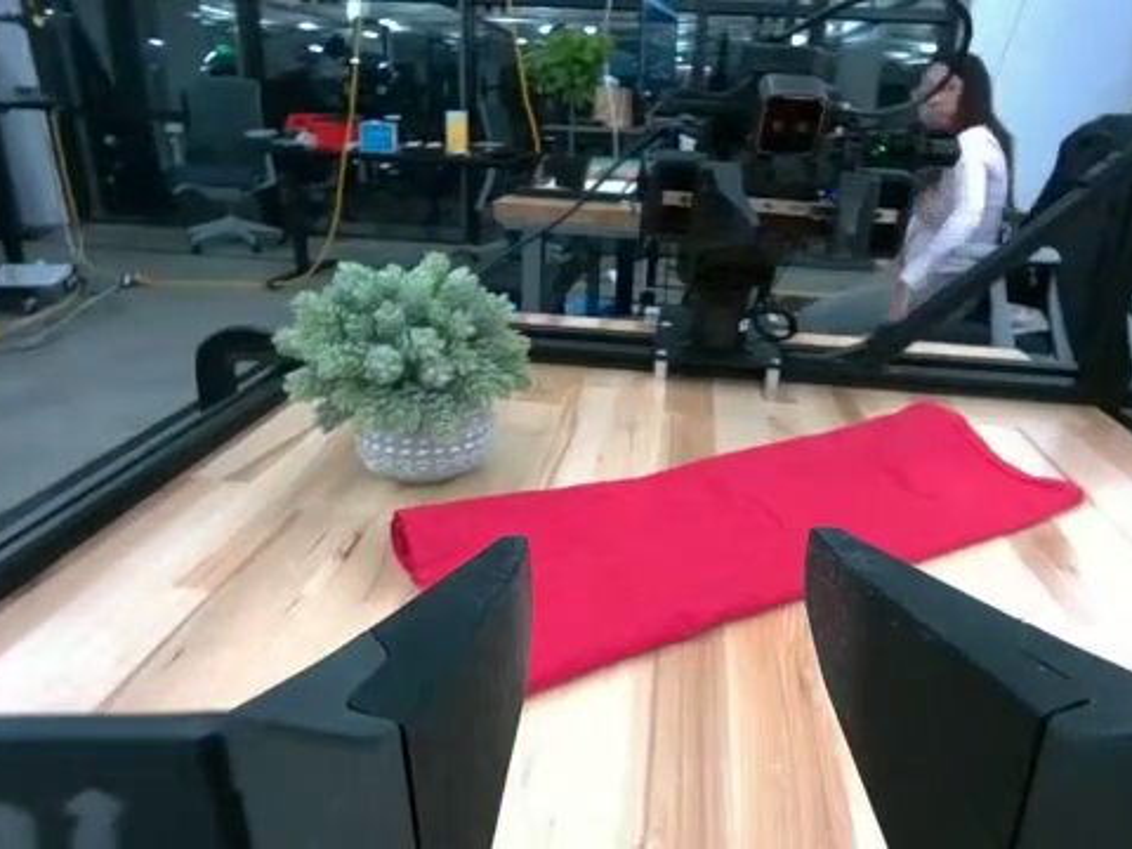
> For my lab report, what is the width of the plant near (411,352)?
13.8 centimeters
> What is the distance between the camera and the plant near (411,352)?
44.9 centimeters
